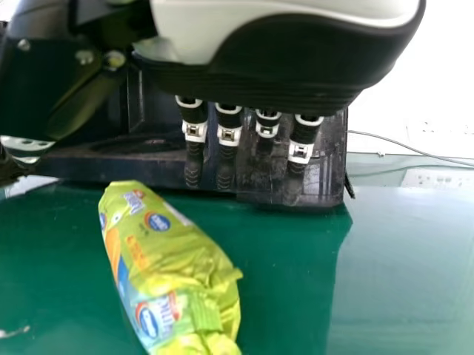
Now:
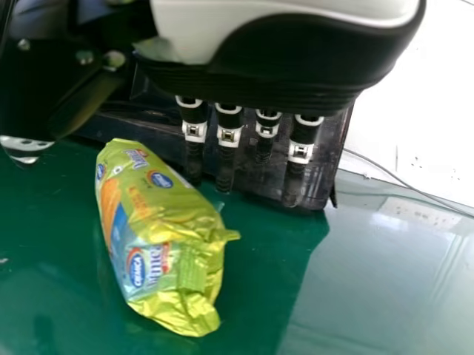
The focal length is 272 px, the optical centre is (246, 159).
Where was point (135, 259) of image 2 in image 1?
[144, 313]
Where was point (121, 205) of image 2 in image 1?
[122, 258]
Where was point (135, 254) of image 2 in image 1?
[143, 307]
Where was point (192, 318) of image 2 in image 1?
out of view
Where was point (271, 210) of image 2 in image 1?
[288, 216]
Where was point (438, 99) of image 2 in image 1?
[434, 59]
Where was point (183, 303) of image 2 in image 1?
[204, 344]
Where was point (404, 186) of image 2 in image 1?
[420, 154]
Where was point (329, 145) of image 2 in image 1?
[334, 137]
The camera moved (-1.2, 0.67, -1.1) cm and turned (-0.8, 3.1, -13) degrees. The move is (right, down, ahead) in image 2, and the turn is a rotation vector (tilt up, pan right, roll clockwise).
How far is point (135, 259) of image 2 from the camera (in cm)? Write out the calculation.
Match in image 1: (144, 313)
Lens distortion: too large to triangulate
Depth ≈ 9.9 cm
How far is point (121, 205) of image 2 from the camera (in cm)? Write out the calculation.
Match in image 1: (122, 258)
Lens distortion: too large to triangulate
Depth ≈ 11.6 cm
